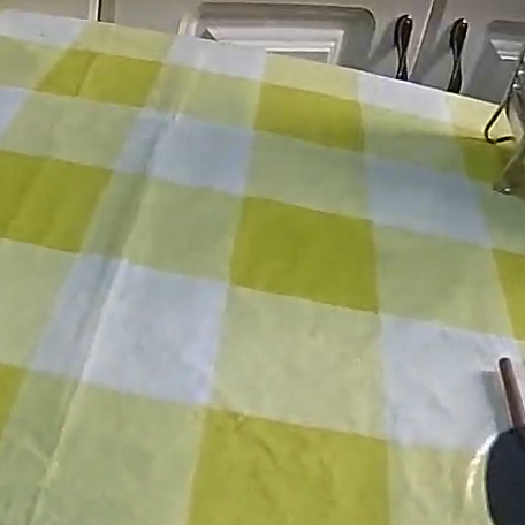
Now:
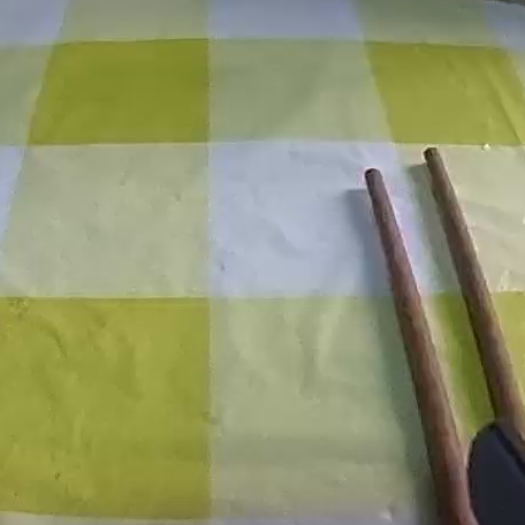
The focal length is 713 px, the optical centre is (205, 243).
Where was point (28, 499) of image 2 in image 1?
out of view
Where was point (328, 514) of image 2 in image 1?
out of view
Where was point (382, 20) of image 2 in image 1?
[505, 230]
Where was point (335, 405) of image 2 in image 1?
out of view
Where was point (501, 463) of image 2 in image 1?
on the gripper
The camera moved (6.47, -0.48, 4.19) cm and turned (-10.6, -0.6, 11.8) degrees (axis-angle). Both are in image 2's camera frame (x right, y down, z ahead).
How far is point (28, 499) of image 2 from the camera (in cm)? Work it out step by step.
In image 1: out of view, so can't triangulate
Estimated depth ≈ 14.0 cm
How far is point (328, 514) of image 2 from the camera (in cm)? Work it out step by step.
In image 1: out of view, so can't triangulate
Estimated depth ≈ 13.8 cm
